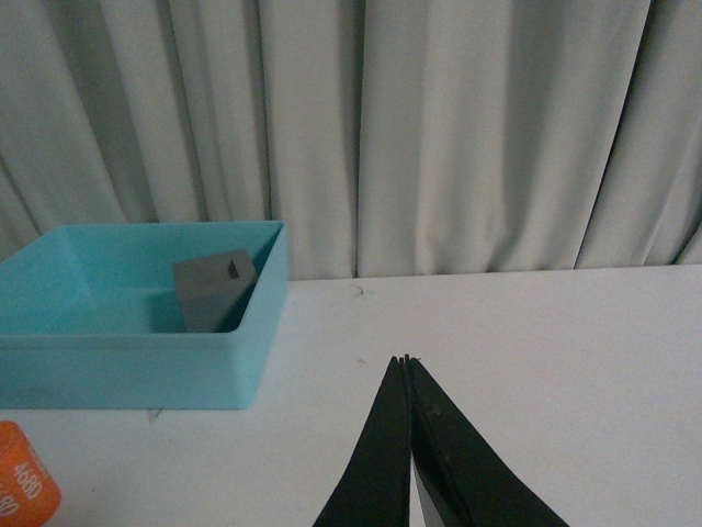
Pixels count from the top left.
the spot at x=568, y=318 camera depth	548 mm.
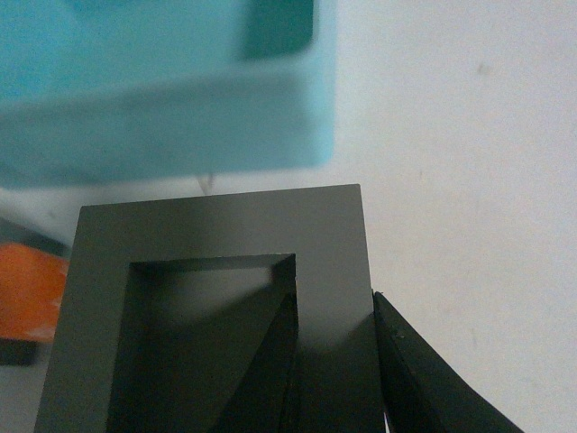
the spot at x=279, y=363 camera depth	73 mm.
